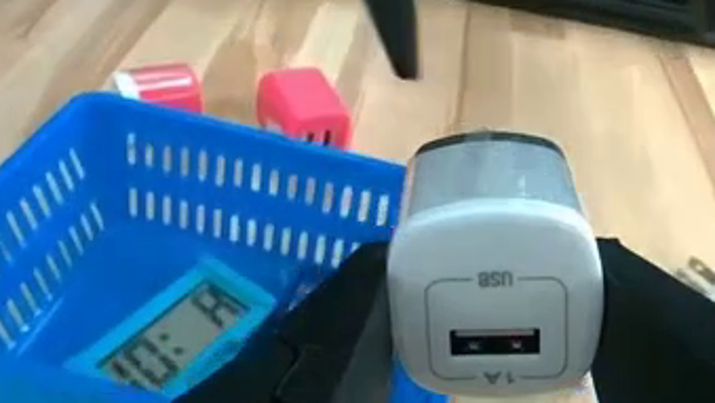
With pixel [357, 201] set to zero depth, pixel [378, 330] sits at -17 cm.
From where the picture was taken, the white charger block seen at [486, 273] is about 9 cm away.
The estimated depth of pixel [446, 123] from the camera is 37 cm.
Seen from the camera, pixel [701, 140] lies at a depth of 39 cm.
